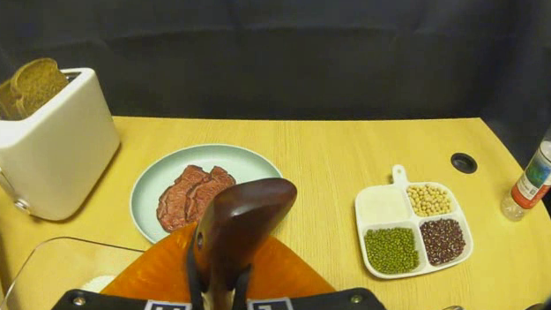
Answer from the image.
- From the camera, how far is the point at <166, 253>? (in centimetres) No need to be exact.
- Measured from the camera, the point at <166, 253> is 11 centimetres away.
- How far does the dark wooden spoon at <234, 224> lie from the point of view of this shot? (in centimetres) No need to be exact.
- The dark wooden spoon at <234, 224> appears at a camera distance of 9 centimetres.
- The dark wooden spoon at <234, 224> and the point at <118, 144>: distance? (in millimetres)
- The point at <118, 144> lies at a distance from the dark wooden spoon at <234, 224> of about 424 millimetres.
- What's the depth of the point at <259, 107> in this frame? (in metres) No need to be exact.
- The range from the camera to the point at <259, 107> is 0.53 metres.
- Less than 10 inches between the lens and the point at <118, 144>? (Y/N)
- N
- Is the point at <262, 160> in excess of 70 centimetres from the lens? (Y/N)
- N
